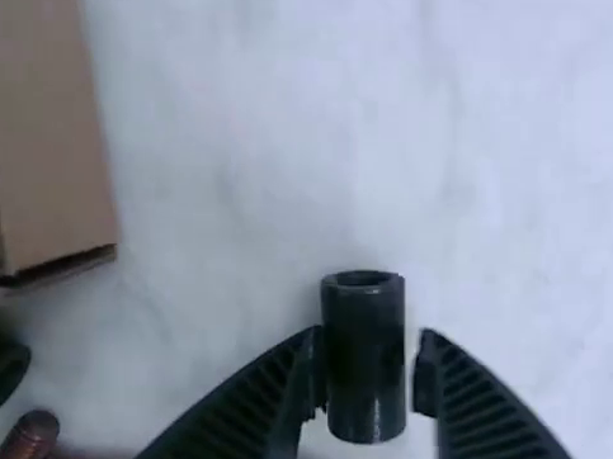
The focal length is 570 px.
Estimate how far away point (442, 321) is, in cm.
13.0
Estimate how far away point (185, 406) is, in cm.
13.4
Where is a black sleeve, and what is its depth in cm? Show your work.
Location: (363, 346)
Endpoints: (362, 270), (364, 442)
Apparent size = sqrt((364 - 362)^2 + (442 - 270)^2) = 172 px
Actual size ≈ 3.7 cm
Distance from the camera = focal length * actual size / apparent size = 570 * 3.7 / 172 = 12.3 cm
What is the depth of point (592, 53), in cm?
12.1
